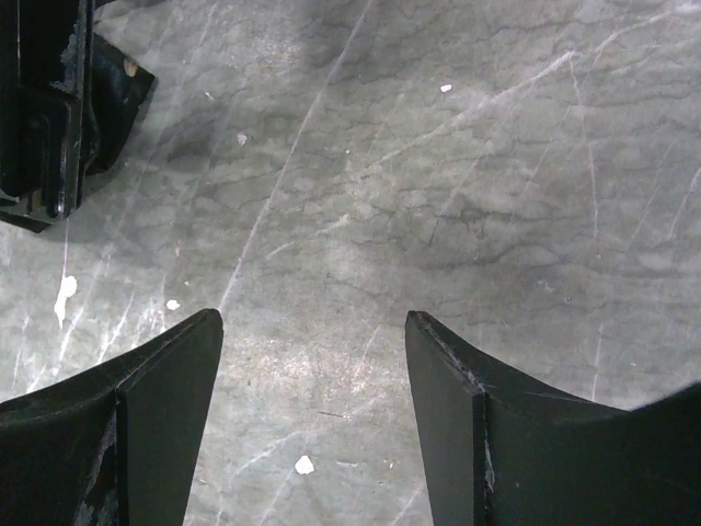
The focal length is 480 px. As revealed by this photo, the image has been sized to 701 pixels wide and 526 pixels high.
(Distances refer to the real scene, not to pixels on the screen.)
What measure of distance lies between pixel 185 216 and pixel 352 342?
0.358ft

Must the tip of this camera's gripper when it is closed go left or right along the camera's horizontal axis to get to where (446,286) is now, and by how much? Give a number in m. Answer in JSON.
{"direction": "right", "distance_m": 0.052}

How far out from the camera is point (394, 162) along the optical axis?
0.203 m

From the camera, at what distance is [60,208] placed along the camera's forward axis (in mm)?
182

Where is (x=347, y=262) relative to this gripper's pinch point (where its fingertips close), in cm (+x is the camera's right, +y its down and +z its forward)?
(1.1, -1.8, 6.5)

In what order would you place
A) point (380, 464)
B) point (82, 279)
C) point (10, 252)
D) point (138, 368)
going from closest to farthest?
point (138, 368) < point (380, 464) < point (82, 279) < point (10, 252)

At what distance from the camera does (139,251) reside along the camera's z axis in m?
0.256

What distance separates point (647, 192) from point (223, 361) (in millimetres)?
198

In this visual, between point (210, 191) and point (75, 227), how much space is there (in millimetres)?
99

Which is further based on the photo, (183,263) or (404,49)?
(183,263)

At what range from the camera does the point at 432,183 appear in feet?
0.651

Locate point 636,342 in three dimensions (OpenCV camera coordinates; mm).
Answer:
(104, 29, 176)

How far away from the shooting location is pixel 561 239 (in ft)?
0.600

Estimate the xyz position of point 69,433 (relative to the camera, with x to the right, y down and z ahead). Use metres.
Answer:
(-0.039, 0.023, 0.064)

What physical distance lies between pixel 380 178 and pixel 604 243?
0.296 feet

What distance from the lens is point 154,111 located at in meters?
0.246

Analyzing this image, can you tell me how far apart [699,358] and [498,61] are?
130 millimetres

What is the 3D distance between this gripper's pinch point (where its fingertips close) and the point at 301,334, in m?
0.077

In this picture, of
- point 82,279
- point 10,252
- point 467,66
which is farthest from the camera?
point 10,252

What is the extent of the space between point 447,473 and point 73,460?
7.0cm

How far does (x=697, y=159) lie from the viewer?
167mm

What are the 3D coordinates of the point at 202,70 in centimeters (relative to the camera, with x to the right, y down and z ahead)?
(-7.5, -9.7, 23.4)

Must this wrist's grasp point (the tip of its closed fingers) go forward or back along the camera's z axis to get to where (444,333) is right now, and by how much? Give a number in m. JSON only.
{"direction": "back", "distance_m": 0.030}

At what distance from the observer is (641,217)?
0.173 metres

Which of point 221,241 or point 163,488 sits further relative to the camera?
point 221,241

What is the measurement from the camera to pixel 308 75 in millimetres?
215

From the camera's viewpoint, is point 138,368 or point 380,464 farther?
point 380,464
